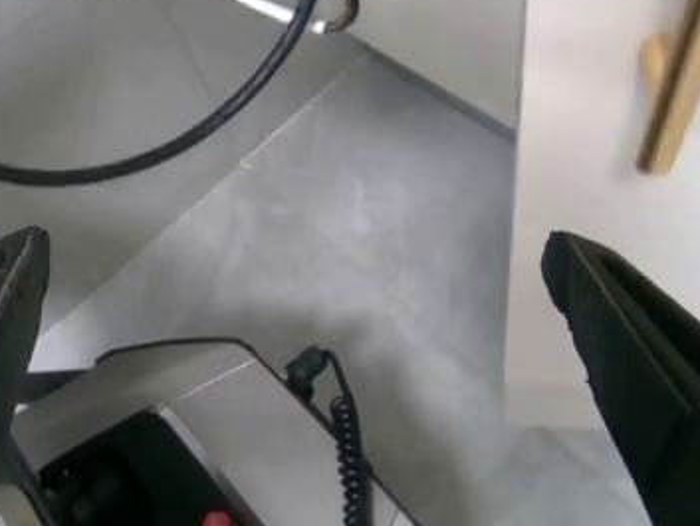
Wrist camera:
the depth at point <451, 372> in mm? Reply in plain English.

The depth of point <451, 372> is 769 mm.

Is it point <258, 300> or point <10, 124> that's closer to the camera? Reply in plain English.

Of point <258, 300> and point <10, 124>, the shallower in depth is point <10, 124>.

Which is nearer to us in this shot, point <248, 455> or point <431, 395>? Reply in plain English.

From the camera's viewpoint, the closer of point <248, 455> and point <431, 395> is point <248, 455>.

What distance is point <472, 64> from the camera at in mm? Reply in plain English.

Looking through the camera, point <472, 64> is about 740 mm away.

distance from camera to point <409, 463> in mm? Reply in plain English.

The range from the camera to point <409, 463> is 734 mm.

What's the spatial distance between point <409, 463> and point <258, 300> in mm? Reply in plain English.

The estimated distance from point <258, 300> to point <409, 463> is 288 mm.

